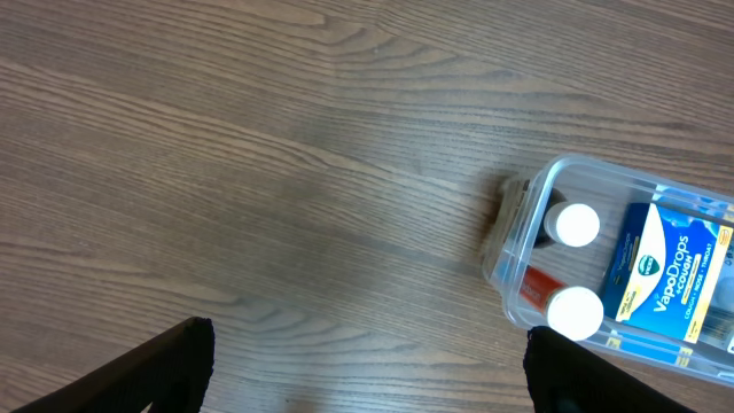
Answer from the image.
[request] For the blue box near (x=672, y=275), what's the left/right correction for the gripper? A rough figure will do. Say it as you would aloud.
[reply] right: twenty-eight centimetres
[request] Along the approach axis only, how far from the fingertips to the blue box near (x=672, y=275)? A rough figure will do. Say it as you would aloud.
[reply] twenty-one centimetres
